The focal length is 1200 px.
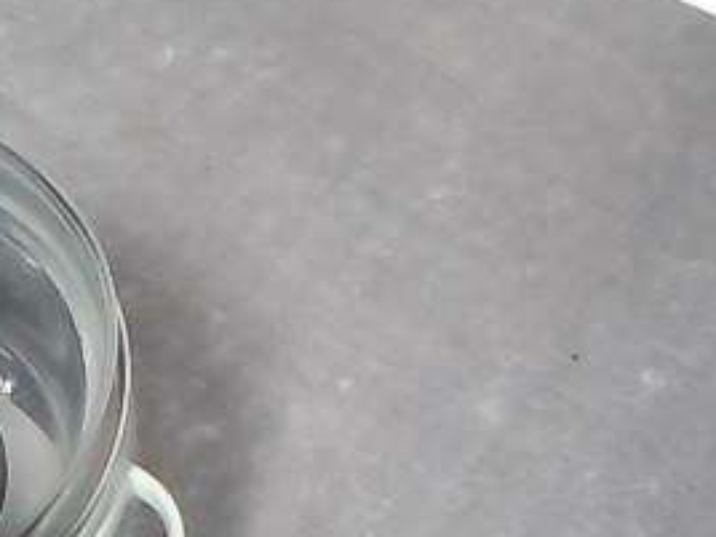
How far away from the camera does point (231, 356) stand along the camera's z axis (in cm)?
60.8

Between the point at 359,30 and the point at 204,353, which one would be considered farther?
the point at 359,30

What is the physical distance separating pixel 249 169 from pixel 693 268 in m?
0.246

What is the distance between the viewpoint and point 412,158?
2.316ft

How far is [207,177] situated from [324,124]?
8.0cm

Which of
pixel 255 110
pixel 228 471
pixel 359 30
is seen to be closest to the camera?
pixel 228 471

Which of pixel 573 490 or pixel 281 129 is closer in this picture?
pixel 573 490

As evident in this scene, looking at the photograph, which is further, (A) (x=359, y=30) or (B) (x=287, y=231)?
(A) (x=359, y=30)

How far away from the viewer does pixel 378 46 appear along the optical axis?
753 mm

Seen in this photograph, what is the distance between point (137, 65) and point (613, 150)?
0.279m

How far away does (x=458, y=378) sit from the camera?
0.624m

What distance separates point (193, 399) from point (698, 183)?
1.062ft

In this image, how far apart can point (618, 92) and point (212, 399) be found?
327mm

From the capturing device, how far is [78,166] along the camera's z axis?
66.2 cm

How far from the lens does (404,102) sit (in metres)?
0.730

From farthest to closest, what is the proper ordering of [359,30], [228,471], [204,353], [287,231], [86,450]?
[359,30], [287,231], [204,353], [228,471], [86,450]

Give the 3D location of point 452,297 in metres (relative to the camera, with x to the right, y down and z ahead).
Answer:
(0.050, 0.016, 0.653)

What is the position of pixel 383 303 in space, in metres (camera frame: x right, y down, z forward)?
(0.013, 0.018, 0.643)

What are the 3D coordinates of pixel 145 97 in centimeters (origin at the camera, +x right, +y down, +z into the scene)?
(-12.2, -9.9, 69.9)

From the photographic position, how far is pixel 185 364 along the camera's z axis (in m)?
0.600

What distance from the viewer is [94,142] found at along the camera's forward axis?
674 mm

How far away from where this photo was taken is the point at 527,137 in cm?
72.8

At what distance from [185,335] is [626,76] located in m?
0.327
